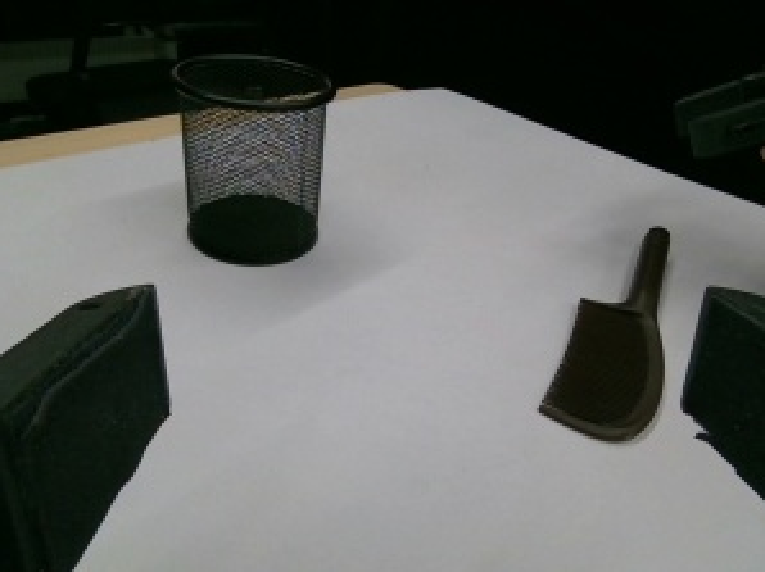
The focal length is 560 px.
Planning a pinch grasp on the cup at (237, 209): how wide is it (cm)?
7.5 centimetres
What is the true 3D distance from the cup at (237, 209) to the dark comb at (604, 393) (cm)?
22.0 centimetres
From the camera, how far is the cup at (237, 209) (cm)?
31.3 centimetres
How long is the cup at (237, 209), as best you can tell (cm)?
12.7 centimetres
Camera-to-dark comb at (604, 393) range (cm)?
27.9 centimetres
